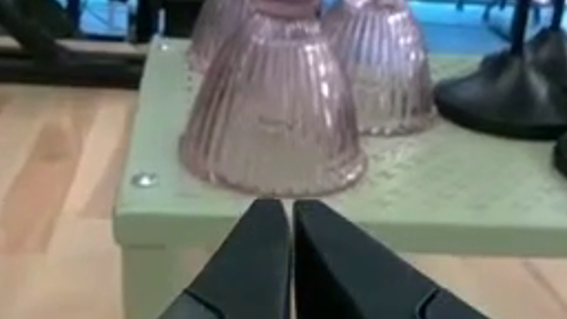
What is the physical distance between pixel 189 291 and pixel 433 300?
2.5cm

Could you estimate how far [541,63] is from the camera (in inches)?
14.99

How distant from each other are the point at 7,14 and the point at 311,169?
0.562 meters

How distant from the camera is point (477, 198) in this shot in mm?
255

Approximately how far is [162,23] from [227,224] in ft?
1.733

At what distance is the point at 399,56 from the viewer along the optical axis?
30.6 centimetres

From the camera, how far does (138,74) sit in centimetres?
74.1

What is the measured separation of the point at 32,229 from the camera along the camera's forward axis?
468mm

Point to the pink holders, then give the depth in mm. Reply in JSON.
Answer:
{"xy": [282, 78], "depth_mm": 240}

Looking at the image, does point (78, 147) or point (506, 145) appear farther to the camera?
point (78, 147)

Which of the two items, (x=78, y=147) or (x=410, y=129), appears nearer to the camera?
(x=410, y=129)

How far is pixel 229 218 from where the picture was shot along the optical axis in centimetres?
22.5

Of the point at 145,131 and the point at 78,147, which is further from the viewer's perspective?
the point at 78,147

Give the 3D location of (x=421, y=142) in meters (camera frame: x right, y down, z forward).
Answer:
(0.056, -0.007, 0.299)

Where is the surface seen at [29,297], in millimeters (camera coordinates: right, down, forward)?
(-144, 78, 402)

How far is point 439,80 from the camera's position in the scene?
15.29 inches

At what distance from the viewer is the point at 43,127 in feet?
2.072

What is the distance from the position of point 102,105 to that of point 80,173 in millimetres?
164
